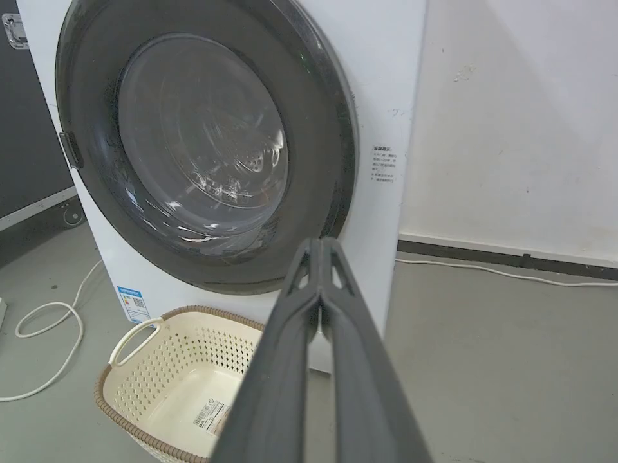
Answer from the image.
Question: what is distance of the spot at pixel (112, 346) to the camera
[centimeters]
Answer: approximately 75.7 cm

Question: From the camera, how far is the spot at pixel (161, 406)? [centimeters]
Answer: approximately 61.8 cm

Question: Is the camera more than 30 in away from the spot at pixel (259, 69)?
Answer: nope

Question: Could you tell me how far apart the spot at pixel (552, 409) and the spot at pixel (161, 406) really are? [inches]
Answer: approximately 30.2 in

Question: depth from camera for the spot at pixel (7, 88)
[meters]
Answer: approximately 0.969 m

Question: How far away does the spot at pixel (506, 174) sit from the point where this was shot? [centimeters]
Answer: approximately 86.0 cm

